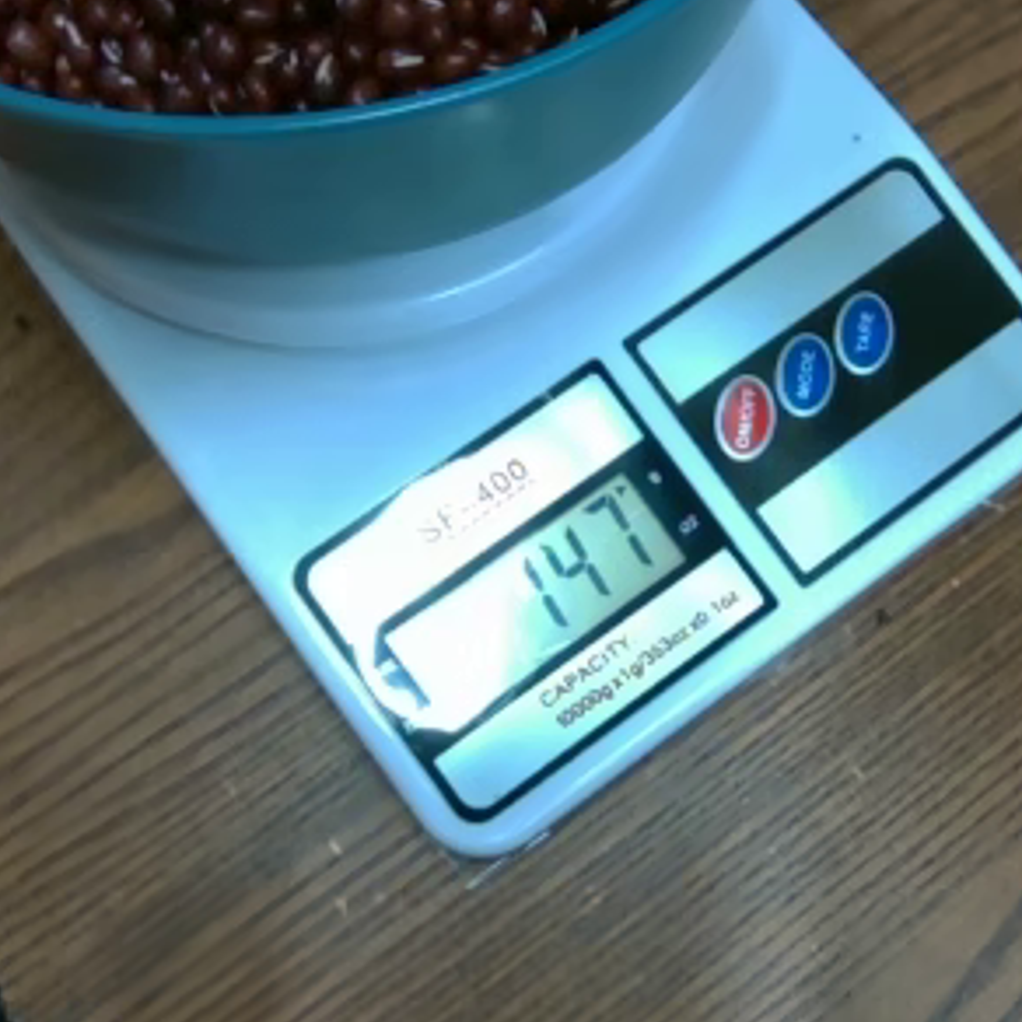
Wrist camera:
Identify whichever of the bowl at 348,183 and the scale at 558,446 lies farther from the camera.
scale
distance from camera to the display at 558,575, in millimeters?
203
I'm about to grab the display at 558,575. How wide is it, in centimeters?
2.1
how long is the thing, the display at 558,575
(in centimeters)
5.2
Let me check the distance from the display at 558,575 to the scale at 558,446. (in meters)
0.024
